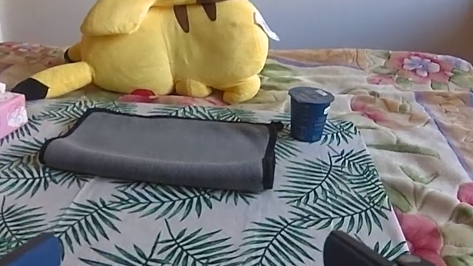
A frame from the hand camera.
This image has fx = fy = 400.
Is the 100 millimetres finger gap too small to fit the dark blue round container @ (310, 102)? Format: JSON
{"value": false}

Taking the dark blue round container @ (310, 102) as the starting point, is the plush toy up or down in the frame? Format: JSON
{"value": "up"}

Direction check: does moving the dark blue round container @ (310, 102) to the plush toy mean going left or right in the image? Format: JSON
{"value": "left"}

